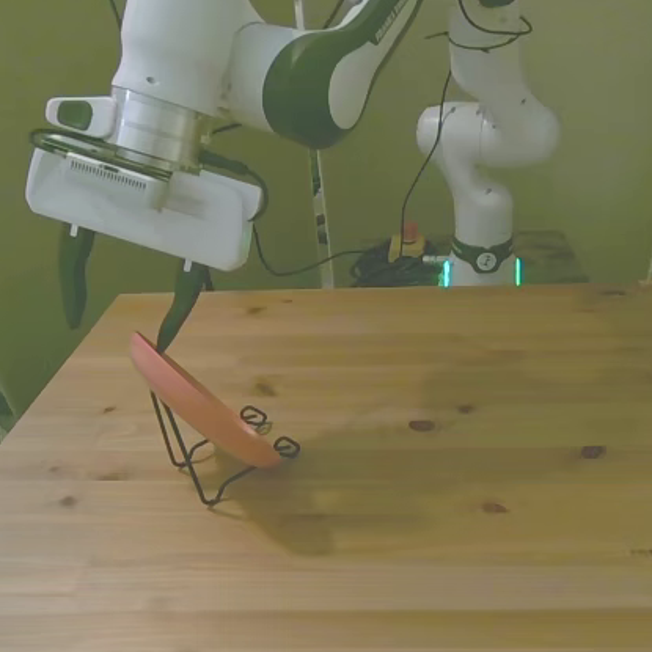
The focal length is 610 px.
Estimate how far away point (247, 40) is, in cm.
54.0
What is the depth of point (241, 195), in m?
0.531
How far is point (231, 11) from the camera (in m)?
0.510
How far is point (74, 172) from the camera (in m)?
0.536
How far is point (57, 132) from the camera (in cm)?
51.9
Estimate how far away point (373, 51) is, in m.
0.569
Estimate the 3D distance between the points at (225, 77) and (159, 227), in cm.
14.9
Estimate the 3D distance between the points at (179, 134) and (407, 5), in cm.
27.3
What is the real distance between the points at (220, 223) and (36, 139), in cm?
17.1
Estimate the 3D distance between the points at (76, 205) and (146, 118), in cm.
11.1
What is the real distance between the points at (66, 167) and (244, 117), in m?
0.162
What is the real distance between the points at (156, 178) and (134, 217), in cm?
4.1
